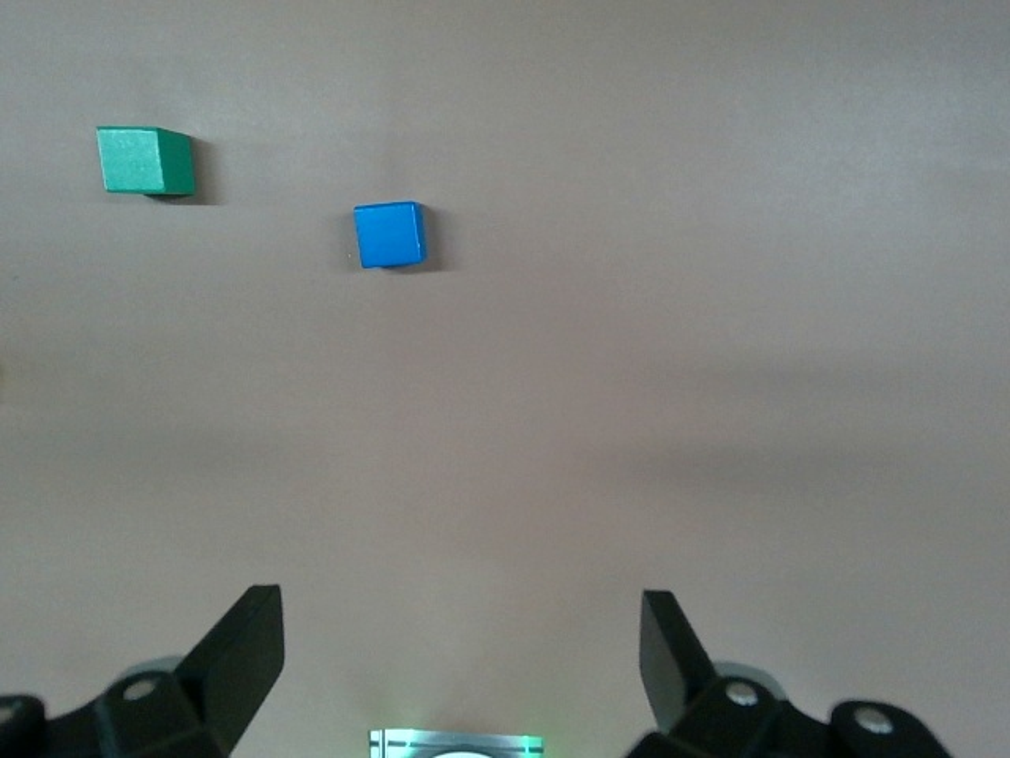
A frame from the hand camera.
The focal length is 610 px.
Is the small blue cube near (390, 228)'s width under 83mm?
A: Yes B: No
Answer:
A
